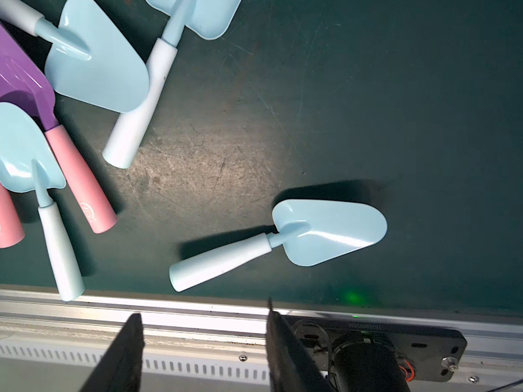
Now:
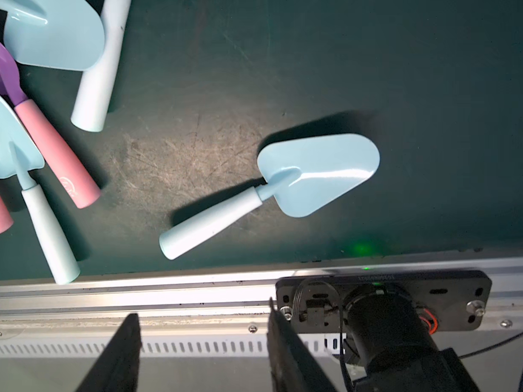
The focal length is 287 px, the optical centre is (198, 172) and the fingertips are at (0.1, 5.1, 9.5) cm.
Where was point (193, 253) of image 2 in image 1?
[199, 285]
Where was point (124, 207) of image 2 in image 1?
[137, 233]
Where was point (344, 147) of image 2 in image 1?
[354, 214]
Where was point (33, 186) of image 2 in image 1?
[50, 204]
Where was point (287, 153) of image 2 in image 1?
[300, 210]
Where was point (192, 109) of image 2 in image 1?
[218, 156]
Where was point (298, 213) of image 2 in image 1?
[303, 262]
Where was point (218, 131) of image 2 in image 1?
[239, 178]
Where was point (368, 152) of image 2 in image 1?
[376, 221]
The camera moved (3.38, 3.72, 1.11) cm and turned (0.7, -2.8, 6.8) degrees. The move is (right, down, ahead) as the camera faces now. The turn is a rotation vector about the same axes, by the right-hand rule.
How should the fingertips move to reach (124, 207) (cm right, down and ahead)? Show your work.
Match in image 1: (137, 233)
Lens distortion: small
Without the rotation = (137, 233) rotated by (-0.7, 2.8, -6.8) degrees = (159, 242)
Disparity in x = 159 - 124 = 35 px
Pixels from centre = 159 - 198 = -39 px
Depth = (focal length × move right - pixels from centre × move ahead) / disparity = (287 × 3.38 - (-39) × 1.11) / 35 = (970.06 - (-43.29)) / 35 = 1013.35 / 35 = 29.0 cm
Right of the camera ≈ -7.4 cm
Down from the camera ≈ 3.2 cm
Offset = (right, down, depth) - fingertips = (-7.4, 3.2, 29.0) - (0.1, 5.1, 9.5) = (-7.5, -1.9, 19.5) cm
If I closed now, would that point be between the fingertips? no
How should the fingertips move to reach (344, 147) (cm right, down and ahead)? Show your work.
Match in image 1: (354, 214)
Lens distortion: small, but non-square pixels can throw off triangulation
Estimated depth ≈ 22.6 cm
Right of the camera ≈ 11.5 cm
Down from the camera ≈ -1.8 cm
Offset = (right, down, depth) - fingertips = (11.5, -1.8, 22.6) - (0.1, 5.1, 9.5) = (11.4, -6.9, 13.1) cm
If I closed now, would that point be between the fingertips? no
